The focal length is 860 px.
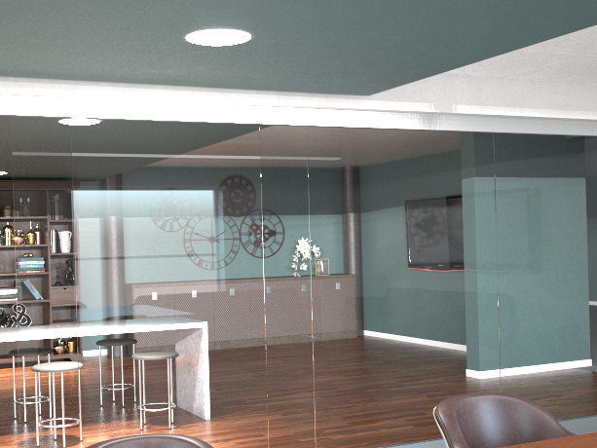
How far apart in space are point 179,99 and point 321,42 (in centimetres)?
108

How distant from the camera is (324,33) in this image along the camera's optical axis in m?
3.26

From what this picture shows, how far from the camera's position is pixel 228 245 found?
14.6 feet

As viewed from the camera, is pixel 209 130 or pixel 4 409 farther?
pixel 4 409

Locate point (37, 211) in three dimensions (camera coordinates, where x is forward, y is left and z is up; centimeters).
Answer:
(401, 122, 6)

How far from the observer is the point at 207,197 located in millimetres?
4396

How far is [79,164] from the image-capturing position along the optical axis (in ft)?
13.4

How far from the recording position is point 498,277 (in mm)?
5238

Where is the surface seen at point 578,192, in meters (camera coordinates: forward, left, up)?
(5.55, -1.77, 0.20)

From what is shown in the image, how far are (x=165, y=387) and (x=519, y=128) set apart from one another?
2.66 meters

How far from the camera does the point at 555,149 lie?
5478 millimetres

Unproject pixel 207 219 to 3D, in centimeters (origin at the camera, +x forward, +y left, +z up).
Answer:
(439, 46, 2)

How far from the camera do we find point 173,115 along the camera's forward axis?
14.1 ft

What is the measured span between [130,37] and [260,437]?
2.26 metres

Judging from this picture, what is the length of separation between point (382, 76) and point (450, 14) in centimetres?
112

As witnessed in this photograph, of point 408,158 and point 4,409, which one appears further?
point 4,409

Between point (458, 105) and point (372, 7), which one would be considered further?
point (458, 105)

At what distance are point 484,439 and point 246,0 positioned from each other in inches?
61.7

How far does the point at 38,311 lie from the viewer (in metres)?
3.99

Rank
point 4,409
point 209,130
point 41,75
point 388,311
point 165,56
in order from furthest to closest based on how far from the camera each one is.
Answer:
point 4,409, point 388,311, point 209,130, point 41,75, point 165,56

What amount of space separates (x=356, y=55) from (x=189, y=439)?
78.4 inches

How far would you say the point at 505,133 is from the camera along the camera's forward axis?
5.30 meters

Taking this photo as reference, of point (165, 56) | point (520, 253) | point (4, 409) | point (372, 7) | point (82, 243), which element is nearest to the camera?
point (372, 7)
